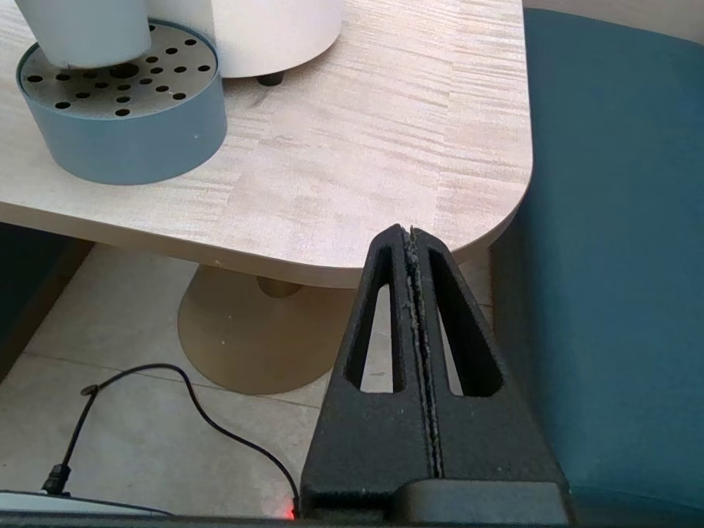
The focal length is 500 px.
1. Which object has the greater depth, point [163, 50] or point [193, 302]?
point [193, 302]
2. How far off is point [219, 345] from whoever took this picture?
1022 mm
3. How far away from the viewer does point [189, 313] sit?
1064 mm
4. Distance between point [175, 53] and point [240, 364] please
763 mm
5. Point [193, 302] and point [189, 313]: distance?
28 mm
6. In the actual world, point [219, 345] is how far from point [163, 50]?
778 mm
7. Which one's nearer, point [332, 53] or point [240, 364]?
point [332, 53]
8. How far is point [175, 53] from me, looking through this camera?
326 mm
